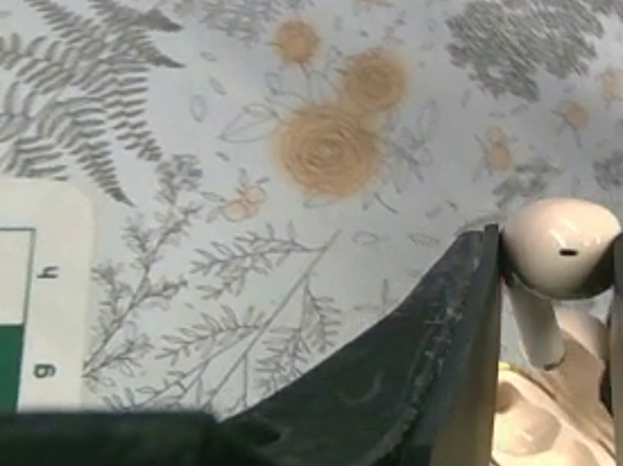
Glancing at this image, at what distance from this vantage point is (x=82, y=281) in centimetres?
40.8

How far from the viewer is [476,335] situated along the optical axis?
11.0 centimetres

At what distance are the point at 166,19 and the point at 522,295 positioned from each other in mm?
340

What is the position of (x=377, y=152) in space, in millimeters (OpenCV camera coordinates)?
(30, -36, 441)

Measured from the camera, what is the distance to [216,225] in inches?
16.60

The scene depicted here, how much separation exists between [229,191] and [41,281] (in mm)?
77

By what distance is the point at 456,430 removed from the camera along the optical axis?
0.099 metres

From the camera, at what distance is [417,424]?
0.082 metres

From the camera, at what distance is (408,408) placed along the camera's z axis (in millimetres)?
85

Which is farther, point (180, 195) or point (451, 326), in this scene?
point (180, 195)

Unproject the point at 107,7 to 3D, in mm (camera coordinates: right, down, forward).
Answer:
(-86, -99, 453)

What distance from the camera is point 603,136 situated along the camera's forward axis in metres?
0.457

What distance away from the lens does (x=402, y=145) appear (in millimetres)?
443

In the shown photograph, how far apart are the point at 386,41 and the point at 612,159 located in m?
0.122

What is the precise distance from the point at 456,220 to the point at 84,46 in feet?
0.572

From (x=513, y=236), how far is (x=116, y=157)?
0.311 m

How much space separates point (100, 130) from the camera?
0.432 metres

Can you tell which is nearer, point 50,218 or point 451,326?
point 451,326

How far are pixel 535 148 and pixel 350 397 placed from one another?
0.382 metres

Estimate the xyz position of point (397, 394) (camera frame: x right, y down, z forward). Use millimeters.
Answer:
(8, 14, 88)
